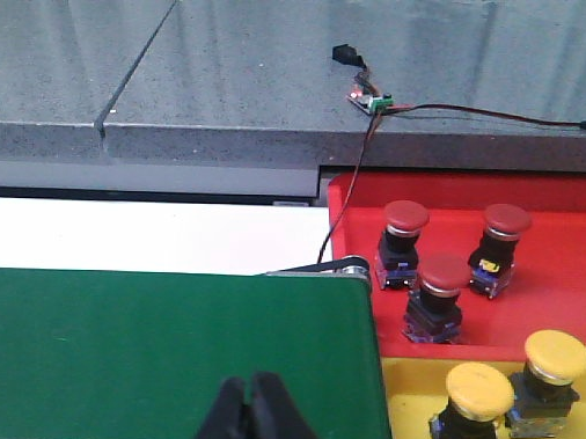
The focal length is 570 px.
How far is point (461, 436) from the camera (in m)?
0.357
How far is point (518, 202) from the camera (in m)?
0.592
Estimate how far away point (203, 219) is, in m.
0.605
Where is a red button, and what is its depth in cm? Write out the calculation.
Location: (405, 214)
Opposite edges: (385, 216), (429, 216)
Apparent size = 429 - 385 = 44 px
Real size ~ 3.5 cm
Distance from the camera = focal length * real size / apparent size = 570 * 3.5 / 44 = 45.3 cm
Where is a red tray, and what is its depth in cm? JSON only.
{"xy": [563, 288], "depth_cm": 50.7}
